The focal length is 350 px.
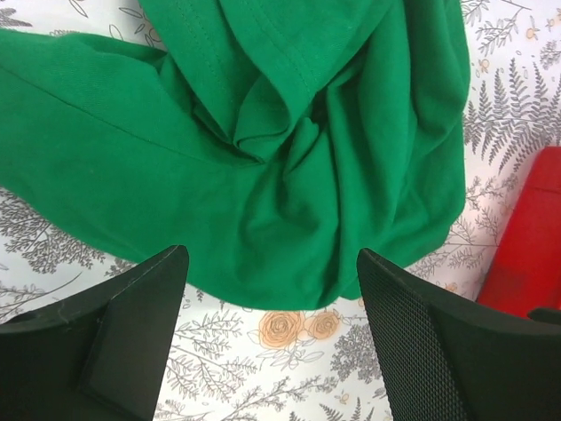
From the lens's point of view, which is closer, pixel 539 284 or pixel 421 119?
pixel 421 119

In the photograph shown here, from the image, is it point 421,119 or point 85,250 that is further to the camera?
point 421,119

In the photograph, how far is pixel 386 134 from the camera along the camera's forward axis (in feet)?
0.671

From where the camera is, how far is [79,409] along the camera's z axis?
71 mm

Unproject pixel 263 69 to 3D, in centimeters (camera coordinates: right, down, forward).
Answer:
(-0.8, -6.4, 15.9)

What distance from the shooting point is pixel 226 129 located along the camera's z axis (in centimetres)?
18.9

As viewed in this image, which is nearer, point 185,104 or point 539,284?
point 185,104

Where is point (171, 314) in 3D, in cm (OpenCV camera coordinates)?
(-4.1, 3.9, 12.9)

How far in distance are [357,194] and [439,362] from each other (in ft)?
0.451

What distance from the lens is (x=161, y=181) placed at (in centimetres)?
17.2

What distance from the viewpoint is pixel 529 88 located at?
0.323 m

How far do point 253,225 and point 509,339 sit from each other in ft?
0.553

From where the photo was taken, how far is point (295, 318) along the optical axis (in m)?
0.282

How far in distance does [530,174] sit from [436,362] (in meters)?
0.354

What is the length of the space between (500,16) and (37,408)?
374 millimetres

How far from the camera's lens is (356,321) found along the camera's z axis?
1.016ft

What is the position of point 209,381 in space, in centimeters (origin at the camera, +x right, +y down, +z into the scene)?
(-5.4, 13.2, 26.5)

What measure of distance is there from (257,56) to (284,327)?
20.3 centimetres

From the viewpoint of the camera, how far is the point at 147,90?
6.53 inches

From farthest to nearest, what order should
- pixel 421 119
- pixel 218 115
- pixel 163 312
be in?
pixel 421 119 → pixel 218 115 → pixel 163 312

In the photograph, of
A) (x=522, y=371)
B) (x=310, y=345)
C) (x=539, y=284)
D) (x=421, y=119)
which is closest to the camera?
(x=522, y=371)

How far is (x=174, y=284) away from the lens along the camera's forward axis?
0.132m

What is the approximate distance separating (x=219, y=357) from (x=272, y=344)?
0.144ft
